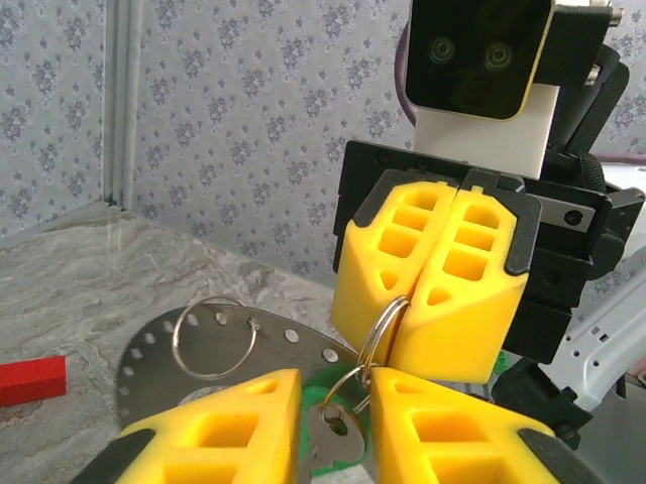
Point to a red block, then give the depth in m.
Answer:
[30,378], 0.385 m

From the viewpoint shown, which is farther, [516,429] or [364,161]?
[364,161]

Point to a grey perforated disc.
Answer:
(151, 373)

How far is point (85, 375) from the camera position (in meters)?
0.436

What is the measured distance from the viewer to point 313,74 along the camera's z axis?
2.176 ft

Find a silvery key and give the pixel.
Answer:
(333, 432)

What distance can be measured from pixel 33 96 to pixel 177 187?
27.6 centimetres

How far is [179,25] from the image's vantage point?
2.231ft

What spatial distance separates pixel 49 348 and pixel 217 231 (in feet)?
1.345

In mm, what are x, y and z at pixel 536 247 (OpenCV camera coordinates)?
(80, 2, 151)

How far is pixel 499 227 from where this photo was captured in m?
0.115

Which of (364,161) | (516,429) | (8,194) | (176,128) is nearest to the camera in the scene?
(516,429)

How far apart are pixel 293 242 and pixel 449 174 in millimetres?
654

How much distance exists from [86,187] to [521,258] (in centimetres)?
84.6

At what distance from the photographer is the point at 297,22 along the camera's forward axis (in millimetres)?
638

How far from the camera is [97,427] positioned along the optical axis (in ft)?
1.284

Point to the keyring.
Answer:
(379, 328)

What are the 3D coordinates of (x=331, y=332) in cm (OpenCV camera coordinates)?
(0.6, 14.0, 61.7)

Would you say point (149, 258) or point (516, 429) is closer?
point (516, 429)

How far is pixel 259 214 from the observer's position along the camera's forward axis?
78.8cm

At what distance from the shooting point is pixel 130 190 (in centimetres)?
83.1
